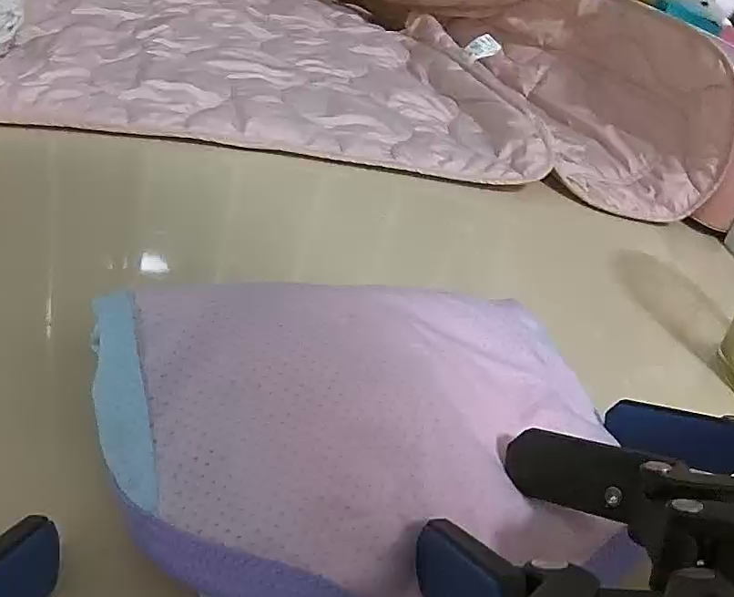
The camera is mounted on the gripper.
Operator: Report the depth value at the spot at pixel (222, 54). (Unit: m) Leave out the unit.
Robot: 0.465
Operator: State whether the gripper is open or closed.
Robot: The gripper is open, with its jaws spread apart.
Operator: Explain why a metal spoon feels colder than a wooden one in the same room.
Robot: Metal conducts heat away from your hand faster than wood does.
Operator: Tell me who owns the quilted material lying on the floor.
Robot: Can't tell from the photo.
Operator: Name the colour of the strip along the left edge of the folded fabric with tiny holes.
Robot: The strip is light blue.
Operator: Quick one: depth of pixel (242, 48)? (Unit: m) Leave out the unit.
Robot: 0.492
